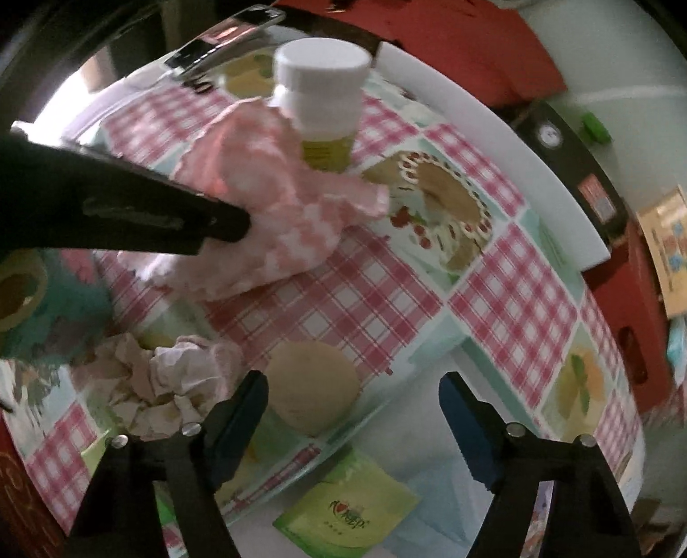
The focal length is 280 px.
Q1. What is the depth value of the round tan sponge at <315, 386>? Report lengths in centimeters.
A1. About 12.8 cm.

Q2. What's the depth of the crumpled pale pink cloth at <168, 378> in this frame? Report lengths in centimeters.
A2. About 11.2 cm.

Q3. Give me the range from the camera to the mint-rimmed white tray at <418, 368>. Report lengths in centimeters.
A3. About 15.9 cm.

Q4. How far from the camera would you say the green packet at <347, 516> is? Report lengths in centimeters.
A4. About 9.3 cm.

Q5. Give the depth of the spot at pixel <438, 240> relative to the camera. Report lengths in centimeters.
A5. About 19.6 cm.

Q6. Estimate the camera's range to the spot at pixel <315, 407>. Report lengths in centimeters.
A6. About 12.7 cm.

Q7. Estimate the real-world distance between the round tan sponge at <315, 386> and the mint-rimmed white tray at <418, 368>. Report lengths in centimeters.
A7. About 6.8 cm.

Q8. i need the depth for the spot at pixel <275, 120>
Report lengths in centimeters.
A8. About 12.2 cm.

